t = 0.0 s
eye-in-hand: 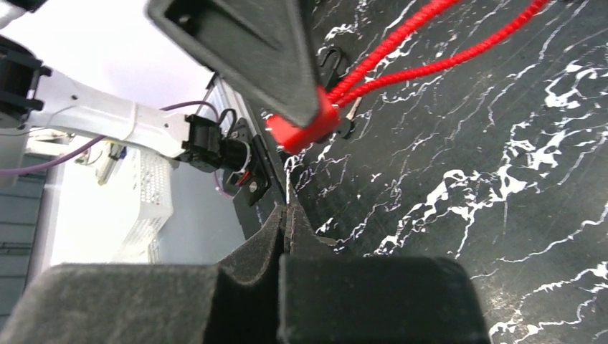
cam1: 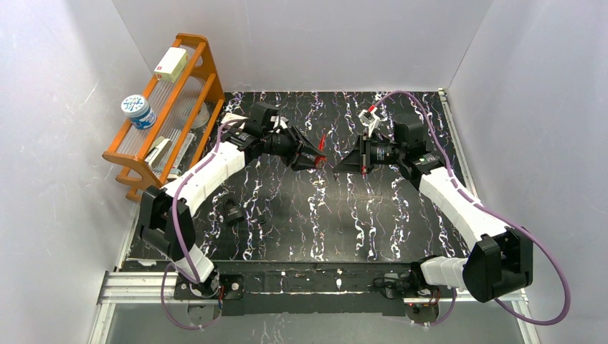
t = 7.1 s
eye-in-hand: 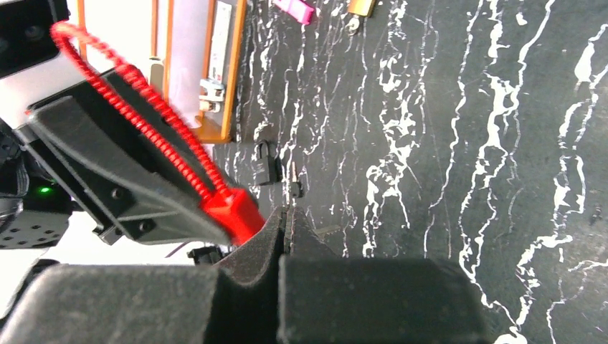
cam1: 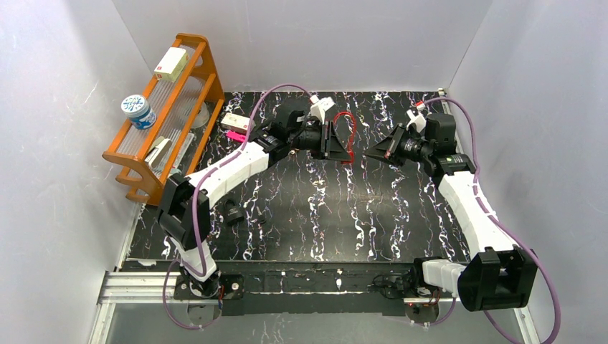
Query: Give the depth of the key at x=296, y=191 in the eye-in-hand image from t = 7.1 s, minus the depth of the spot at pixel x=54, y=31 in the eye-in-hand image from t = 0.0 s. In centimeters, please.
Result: -8.1 centimeters
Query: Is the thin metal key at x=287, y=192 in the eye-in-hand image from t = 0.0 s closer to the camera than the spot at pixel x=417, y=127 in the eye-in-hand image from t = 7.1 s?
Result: nope
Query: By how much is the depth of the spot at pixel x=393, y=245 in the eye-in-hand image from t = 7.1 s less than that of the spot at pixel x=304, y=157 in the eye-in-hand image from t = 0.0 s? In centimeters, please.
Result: 12.1 centimeters
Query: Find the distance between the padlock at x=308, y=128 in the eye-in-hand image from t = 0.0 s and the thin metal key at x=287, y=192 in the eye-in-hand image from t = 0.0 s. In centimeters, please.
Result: 36.9 centimeters
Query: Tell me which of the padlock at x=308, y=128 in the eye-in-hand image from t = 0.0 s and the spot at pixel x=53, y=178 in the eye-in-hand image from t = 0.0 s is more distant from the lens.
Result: the spot at pixel x=53, y=178 in the eye-in-hand image from t = 0.0 s
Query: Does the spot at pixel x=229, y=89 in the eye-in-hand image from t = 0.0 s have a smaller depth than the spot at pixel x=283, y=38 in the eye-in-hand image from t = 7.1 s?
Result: nope
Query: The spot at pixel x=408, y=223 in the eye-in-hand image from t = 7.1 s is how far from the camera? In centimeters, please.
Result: 36.5 centimeters
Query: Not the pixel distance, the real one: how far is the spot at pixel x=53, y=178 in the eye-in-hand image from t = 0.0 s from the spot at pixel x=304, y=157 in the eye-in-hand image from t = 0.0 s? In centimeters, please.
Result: 259.6 centimeters
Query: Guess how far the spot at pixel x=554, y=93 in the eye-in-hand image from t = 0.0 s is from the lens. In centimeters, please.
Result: 27.6 centimeters
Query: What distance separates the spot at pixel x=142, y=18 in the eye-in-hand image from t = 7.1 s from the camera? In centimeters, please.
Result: 66.6 centimeters
